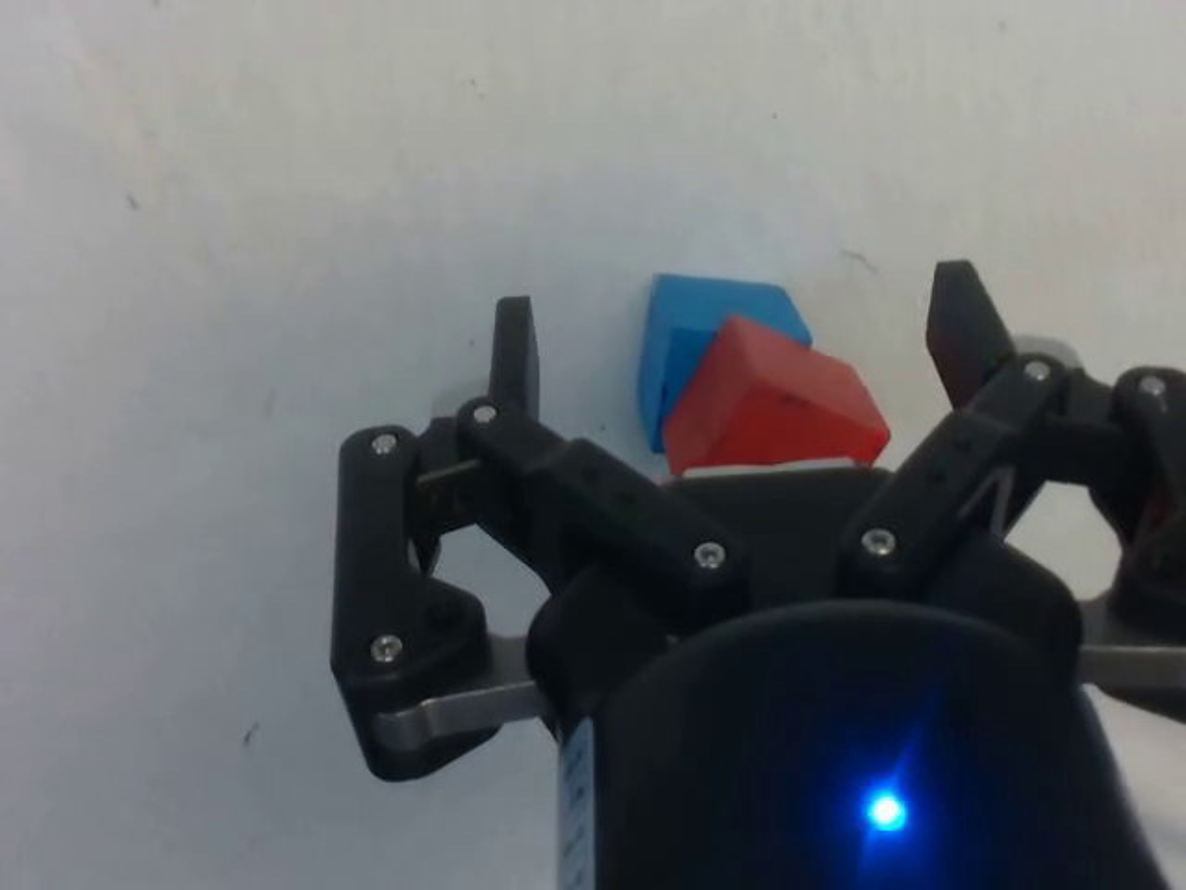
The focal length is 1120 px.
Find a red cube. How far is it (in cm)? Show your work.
Pixel: (768, 399)
Opposite edges: (682, 397), (865, 386)
Apparent size = √((865 - 682)² + (397 - 386)²) = 183 px
True size ≈ 5.9 cm
Depth = focal length × true size / apparent size = 1120 × 5.9 / 183 = 36.1 cm
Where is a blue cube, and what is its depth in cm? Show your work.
Pixel: (690, 306)
Opposite edges: (639, 377), (769, 284)
Apparent size = √((769 - 639)² + (377 - 284)²) = 160 px
True size ≈ 5.8 cm
Depth = focal length × true size / apparent size = 1120 × 5.8 / 160 = 40.6 cm
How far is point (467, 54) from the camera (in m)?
0.374
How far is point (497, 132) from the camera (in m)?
0.387
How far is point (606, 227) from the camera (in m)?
0.406
